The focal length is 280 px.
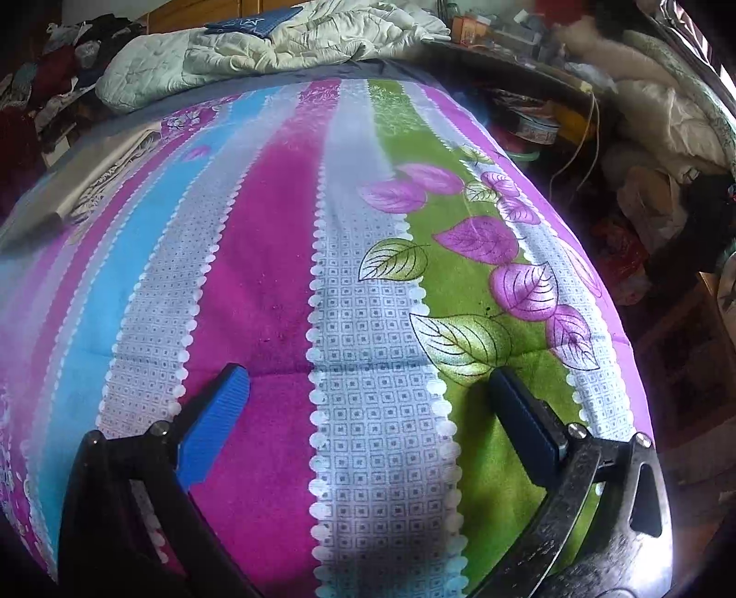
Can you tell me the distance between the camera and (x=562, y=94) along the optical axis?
0.51 metres

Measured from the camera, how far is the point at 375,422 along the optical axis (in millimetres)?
85

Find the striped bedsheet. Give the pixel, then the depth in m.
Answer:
[272, 258], 0.130 m

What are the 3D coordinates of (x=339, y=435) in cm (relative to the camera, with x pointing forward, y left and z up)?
(8.3, 0.7, -4.6)

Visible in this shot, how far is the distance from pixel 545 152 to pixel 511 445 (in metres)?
0.97

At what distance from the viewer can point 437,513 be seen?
66 millimetres

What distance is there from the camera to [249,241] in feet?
0.45

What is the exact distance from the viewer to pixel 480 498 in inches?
2.66

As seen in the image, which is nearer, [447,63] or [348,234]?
[348,234]

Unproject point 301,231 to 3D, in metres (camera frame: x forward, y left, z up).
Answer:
(0.141, 0.031, 0.032)

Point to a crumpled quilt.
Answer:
(258, 46)

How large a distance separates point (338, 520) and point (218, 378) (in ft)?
0.20

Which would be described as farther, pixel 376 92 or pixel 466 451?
pixel 376 92

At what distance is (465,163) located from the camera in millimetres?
193

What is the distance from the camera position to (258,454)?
0.08m

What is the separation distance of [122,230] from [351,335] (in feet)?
0.64

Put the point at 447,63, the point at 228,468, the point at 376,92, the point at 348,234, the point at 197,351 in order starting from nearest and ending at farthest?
the point at 228,468 → the point at 197,351 → the point at 348,234 → the point at 376,92 → the point at 447,63

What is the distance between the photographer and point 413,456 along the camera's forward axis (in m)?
0.08

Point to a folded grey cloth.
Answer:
[77,183]

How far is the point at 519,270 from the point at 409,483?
0.357 feet
